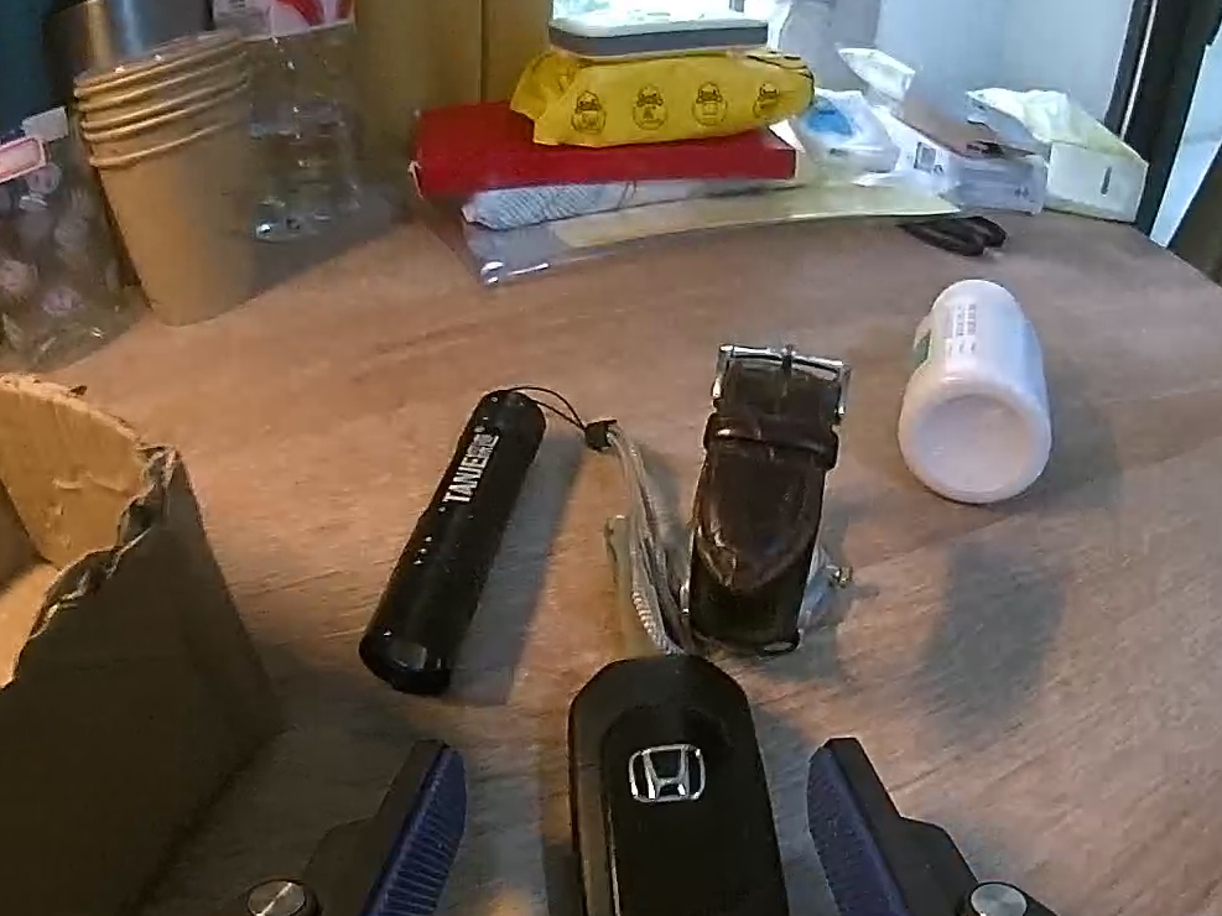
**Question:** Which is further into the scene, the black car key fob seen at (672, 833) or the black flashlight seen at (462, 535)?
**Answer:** The black flashlight

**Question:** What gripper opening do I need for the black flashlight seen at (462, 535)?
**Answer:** 2.0 centimeters

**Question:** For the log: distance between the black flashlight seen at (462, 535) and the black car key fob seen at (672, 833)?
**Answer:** 8.2 centimeters

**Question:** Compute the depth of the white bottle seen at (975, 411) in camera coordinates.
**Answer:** 18.2 centimeters

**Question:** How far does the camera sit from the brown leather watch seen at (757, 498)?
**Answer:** 12.1 centimeters

